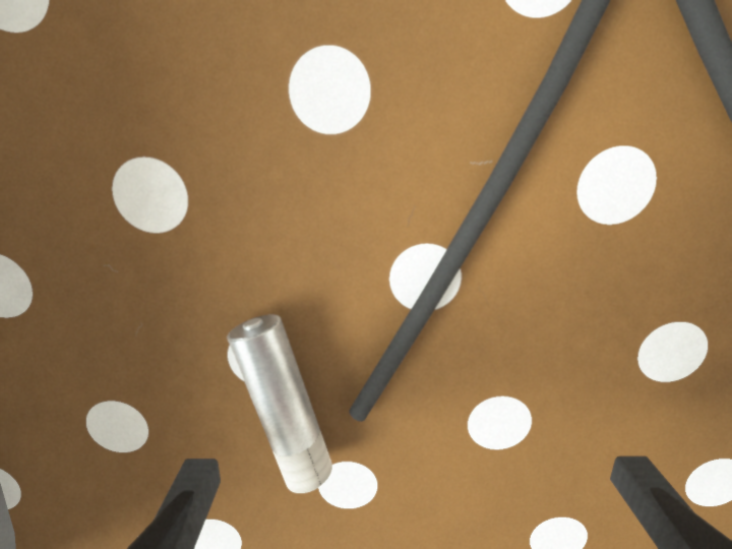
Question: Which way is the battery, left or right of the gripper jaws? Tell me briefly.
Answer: left

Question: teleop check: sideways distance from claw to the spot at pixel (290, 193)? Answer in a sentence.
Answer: It's 32 millimeters to the left.

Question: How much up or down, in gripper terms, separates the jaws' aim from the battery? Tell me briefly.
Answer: 15 millimeters up.

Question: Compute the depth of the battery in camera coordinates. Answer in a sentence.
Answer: The depth is 109 millimeters.

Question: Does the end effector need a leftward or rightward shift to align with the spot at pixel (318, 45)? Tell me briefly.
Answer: Left for the spot at pixel (318, 45).

